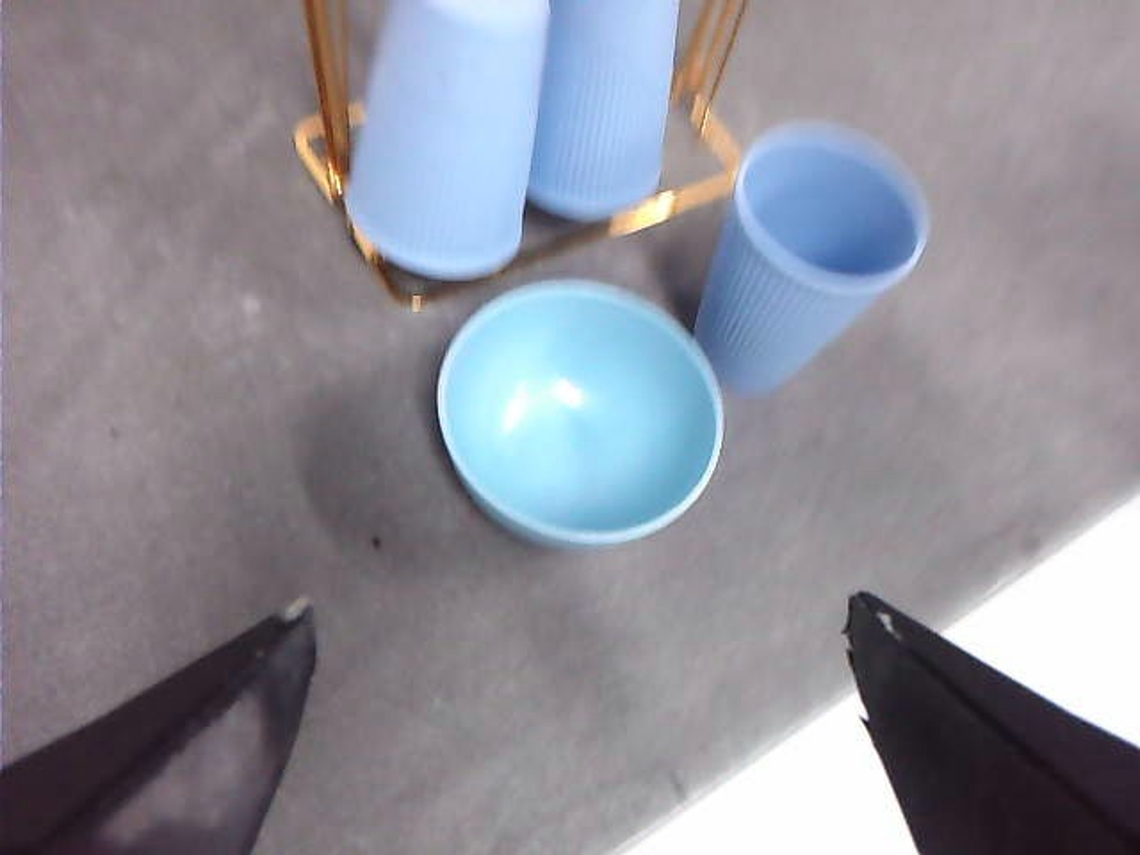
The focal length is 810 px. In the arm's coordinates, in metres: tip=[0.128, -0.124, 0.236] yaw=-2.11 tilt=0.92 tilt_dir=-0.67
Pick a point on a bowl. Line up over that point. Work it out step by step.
Bowl: pixel (579, 399)
Going straight down, the gripper lands at: (491, 811)
Error right in the picture ≈ 0.031 m
Error up in the picture ≈ 0.175 m
Picture right, in the arm's axes = (cos(yaw), sin(yaw)) = (cos(-2.11), sin(-2.11)) = (-0.513, -0.858)
Picture up, in the arm's axes = (-sin(yaw), cos(yaw)) = (0.858, -0.513)
Move = error right · picture right + error up · picture up = 0.031 · (-0.513, -0.858) + 0.175 · (0.858, -0.513) = (0.134, -0.116) m
New position = tip + move = (0.128, -0.124) + (0.134, -0.116) = (0.262, -0.240) m
Length of the move = √(0.134² + (-0.116)²) = 0.177 m
Lined up before the move (within 0.02 m)? 0.177 ≥ 0.02, so no
